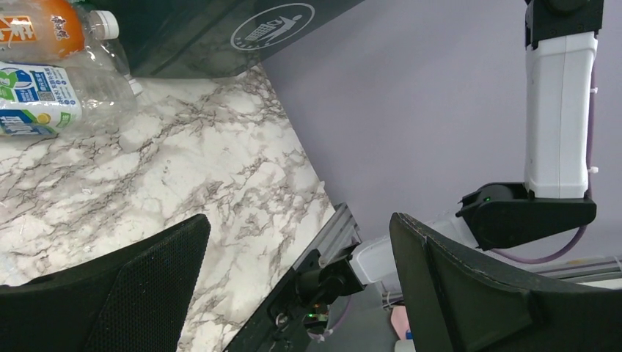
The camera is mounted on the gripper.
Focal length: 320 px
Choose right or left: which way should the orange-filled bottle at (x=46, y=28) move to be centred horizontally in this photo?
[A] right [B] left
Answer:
[A]
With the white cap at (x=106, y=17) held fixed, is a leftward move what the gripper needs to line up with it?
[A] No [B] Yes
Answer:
[B]
